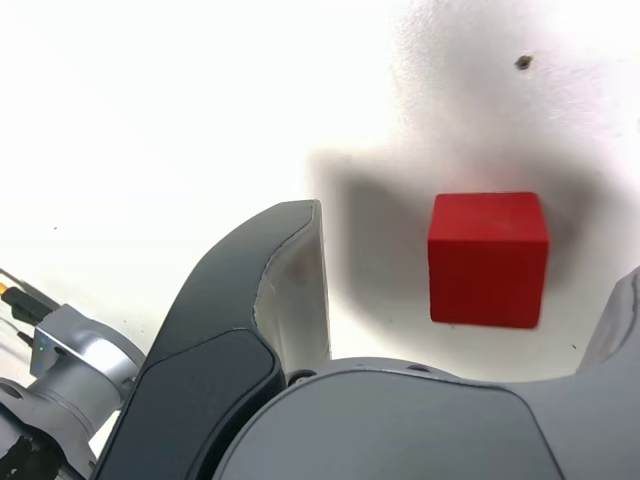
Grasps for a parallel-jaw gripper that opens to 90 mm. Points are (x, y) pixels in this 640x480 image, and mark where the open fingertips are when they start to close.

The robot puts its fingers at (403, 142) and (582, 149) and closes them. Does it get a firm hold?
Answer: No

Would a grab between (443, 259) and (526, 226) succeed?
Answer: No

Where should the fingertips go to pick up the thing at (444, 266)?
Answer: [[408, 242], [566, 246]]

